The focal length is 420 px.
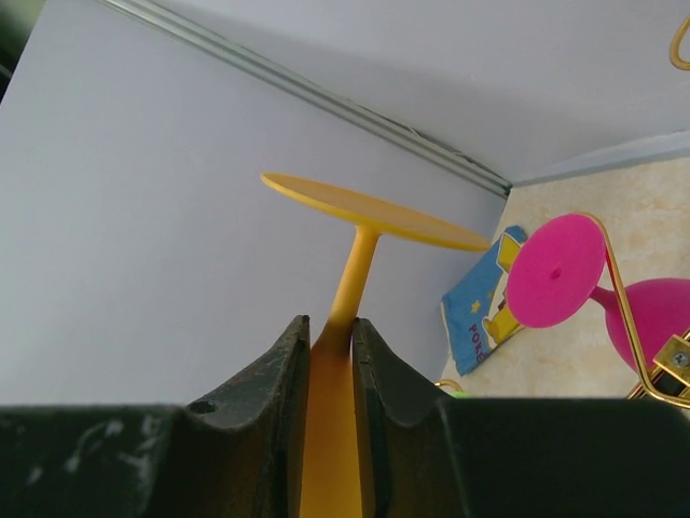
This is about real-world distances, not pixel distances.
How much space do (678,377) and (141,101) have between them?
848mm

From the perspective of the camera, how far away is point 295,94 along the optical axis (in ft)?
2.672

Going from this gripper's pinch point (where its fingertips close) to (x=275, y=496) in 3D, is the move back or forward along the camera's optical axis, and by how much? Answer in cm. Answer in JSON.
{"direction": "back", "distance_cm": 8.2}

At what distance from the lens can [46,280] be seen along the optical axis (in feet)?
2.436

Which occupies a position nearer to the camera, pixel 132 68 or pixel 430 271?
pixel 132 68

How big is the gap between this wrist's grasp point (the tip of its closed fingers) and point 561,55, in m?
0.512

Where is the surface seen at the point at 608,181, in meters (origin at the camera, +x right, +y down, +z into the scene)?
(0.401, -0.122, 0.636)

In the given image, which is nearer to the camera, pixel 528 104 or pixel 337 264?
pixel 528 104

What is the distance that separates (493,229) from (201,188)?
0.623m

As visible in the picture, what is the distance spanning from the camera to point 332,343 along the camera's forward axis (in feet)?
0.444

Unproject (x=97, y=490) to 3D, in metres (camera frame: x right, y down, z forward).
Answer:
(-0.017, 0.016, 0.029)

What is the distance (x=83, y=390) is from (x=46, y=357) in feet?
0.281

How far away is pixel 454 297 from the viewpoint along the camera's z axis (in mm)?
887

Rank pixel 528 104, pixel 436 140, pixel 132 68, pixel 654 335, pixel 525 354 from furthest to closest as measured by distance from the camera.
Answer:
pixel 436 140 > pixel 132 68 > pixel 525 354 > pixel 528 104 > pixel 654 335

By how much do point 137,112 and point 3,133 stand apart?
0.220 metres

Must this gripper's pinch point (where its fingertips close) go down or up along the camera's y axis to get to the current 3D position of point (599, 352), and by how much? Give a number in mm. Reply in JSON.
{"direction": "down", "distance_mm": 96}

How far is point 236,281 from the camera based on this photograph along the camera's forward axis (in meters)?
0.820

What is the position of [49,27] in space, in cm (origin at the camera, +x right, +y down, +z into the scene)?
(-51.3, -40.7, 72.5)

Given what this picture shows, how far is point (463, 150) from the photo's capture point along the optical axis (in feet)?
2.846

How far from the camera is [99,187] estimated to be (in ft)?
2.474

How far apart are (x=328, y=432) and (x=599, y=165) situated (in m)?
0.702

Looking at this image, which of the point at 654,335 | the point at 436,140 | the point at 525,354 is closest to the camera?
the point at 654,335

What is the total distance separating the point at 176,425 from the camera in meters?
0.033

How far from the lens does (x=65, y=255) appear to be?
0.747 m

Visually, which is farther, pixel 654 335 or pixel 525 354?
pixel 525 354

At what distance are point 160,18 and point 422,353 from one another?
825 mm

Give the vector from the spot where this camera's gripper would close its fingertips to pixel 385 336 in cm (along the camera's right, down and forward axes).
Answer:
(9.0, 13.6, 75.0)
